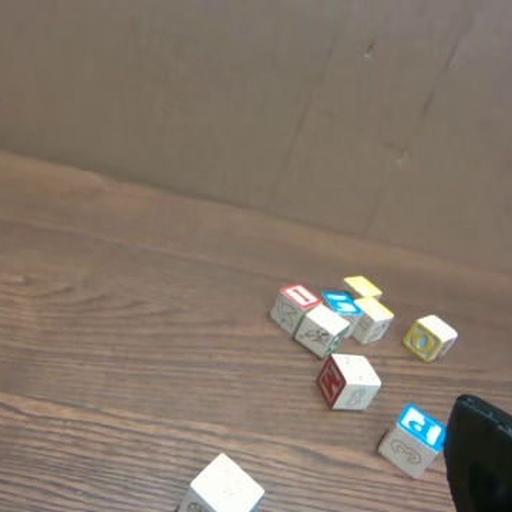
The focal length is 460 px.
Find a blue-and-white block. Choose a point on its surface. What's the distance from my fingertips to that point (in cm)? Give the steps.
Where the fingertips would meet: at (194, 421), depth ≈ 9.5 cm
Blue-and-white block: at (416, 435), depth ≈ 30.3 cm
Ahead = object depth − fingertip depth = 30.3 − 9.5 = 20.8 cm
Right of the fingertips ≈ 14.5 cm
Down from the fingertips ≈ 8.4 cm
Distance = √(ahead² + right² + down²) = √(20.8² + 14.5² + 8.4²) = 26.7 cm
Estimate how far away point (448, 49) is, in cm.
53.5
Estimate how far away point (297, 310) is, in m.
0.400
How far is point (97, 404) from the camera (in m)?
0.293
